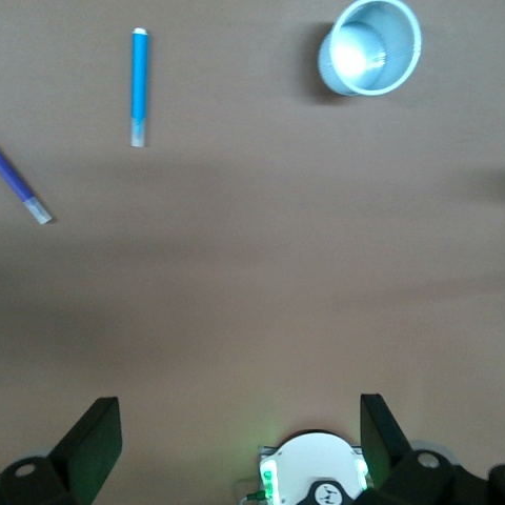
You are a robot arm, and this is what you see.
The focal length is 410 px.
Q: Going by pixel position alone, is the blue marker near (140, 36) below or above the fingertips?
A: above
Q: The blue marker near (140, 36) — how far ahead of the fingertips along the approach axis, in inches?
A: 12.9 in
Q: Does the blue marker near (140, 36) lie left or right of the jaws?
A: left
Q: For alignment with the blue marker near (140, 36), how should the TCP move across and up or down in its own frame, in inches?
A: left 5.1 in, up 10.7 in
